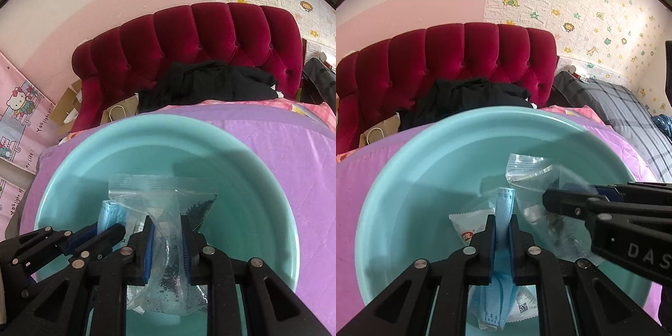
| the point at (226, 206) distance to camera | 134 mm |
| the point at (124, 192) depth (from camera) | 129 mm |
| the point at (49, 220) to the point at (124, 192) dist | 128 mm |
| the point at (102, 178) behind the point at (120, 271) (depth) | 130 mm |
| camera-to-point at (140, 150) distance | 169 mm |
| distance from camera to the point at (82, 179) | 180 mm |
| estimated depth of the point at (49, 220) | 156 mm |
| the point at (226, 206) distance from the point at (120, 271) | 106 mm |
